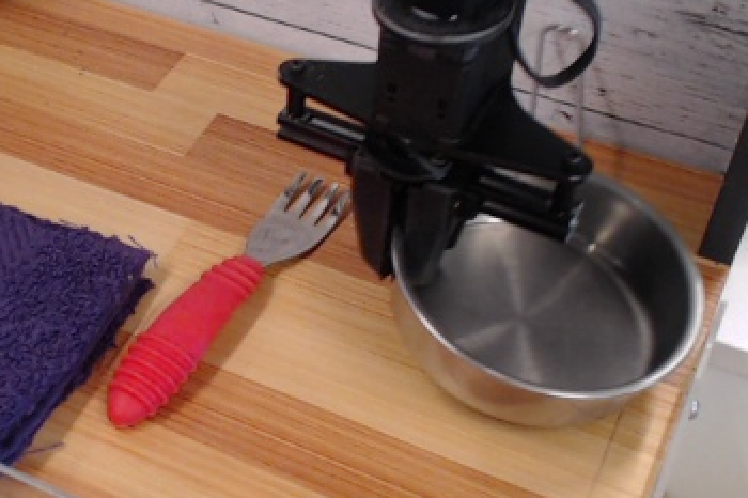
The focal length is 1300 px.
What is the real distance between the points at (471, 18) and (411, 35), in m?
0.017
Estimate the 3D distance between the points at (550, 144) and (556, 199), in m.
0.017
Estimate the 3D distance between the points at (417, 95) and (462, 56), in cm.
2.2
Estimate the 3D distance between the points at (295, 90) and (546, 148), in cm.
8.1
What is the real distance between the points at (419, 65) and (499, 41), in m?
0.029
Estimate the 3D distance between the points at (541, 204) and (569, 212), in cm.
0.9
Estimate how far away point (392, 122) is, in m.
0.401
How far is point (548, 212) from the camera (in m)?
0.399
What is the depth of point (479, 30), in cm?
36.1
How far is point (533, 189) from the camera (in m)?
0.406
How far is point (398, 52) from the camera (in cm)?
38.2
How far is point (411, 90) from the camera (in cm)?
38.9
